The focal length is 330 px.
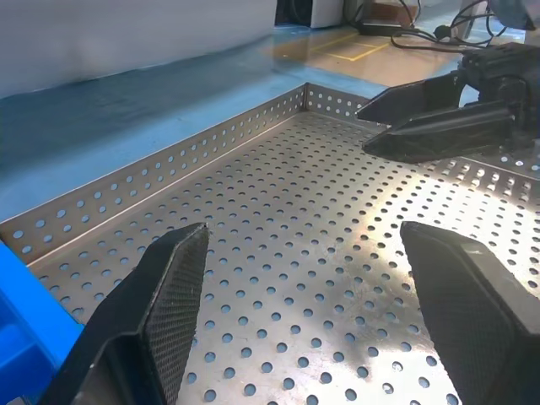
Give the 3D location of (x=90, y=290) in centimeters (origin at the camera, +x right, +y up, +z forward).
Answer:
(-12.2, -5.8, 22.4)

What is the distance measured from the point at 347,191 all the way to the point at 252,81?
1.143 feet

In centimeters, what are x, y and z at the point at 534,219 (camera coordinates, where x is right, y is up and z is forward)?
(24.1, -1.2, 29.5)

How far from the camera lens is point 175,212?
293 millimetres

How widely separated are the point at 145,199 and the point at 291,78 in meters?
0.41

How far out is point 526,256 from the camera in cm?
25.8

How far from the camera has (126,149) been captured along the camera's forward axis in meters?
0.38

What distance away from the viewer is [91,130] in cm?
41.2

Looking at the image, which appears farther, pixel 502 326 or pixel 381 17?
pixel 381 17

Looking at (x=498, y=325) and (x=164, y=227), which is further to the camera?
(x=164, y=227)

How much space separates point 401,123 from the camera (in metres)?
0.19

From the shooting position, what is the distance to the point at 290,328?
0.20 meters

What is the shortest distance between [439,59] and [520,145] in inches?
27.99

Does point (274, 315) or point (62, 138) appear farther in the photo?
point (62, 138)

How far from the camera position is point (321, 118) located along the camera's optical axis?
0.46m

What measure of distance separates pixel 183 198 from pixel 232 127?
0.11 m

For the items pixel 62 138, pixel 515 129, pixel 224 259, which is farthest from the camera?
pixel 62 138

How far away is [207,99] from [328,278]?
1.223 ft

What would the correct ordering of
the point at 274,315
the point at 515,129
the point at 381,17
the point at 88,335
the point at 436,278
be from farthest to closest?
the point at 381,17 → the point at 274,315 → the point at 515,129 → the point at 436,278 → the point at 88,335

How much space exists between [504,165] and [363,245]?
225mm

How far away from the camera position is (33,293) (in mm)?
156

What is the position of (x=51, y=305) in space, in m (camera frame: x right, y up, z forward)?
(-0.101, -0.046, 0.151)

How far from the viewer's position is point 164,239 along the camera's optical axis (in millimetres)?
87
